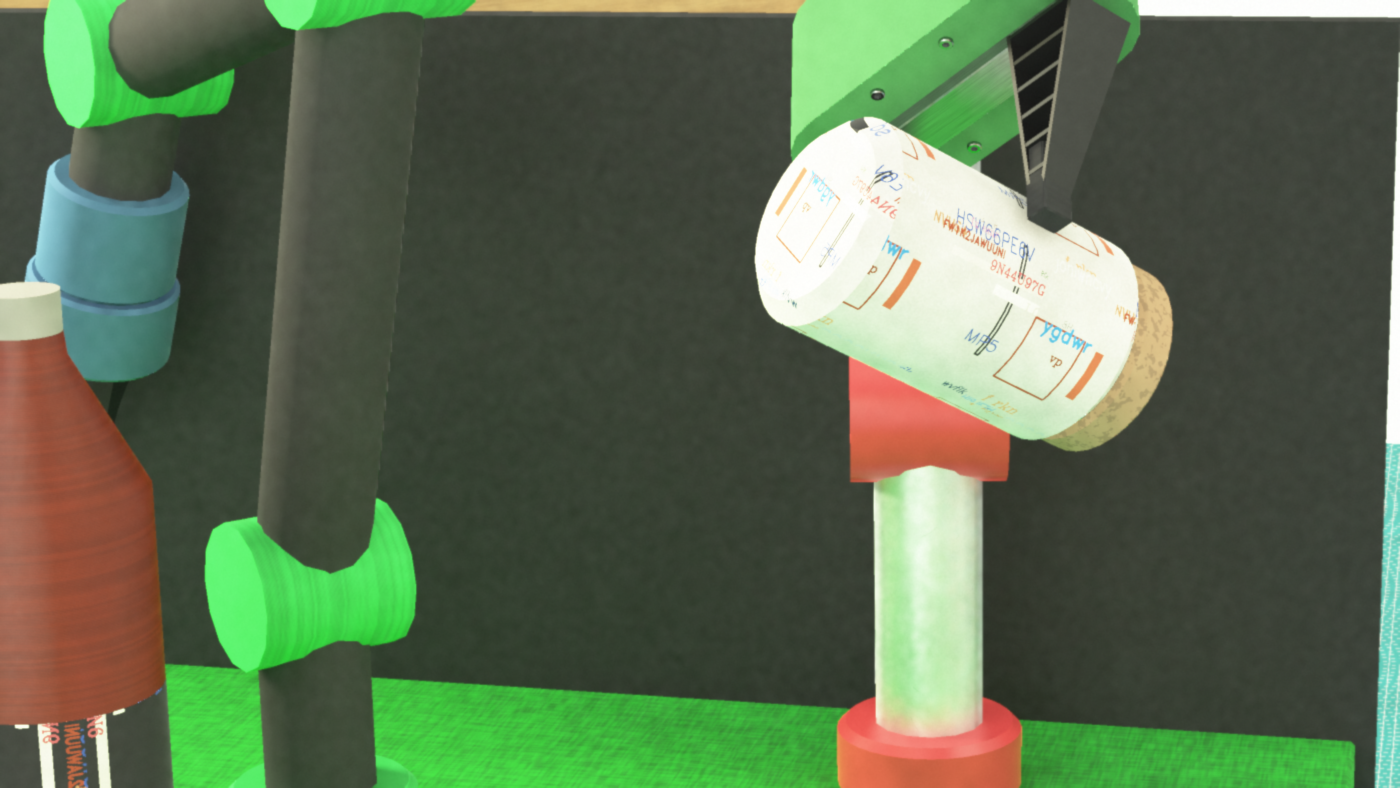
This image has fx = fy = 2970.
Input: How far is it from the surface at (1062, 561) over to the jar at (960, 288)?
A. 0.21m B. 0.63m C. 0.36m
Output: B.
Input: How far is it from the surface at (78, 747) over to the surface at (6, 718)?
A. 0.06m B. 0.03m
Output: B.
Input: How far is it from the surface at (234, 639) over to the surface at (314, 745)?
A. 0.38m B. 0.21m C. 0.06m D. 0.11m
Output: C.
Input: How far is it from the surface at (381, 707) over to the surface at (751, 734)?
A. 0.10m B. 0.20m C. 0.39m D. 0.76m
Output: B.
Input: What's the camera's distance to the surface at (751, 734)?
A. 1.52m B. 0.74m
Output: A.
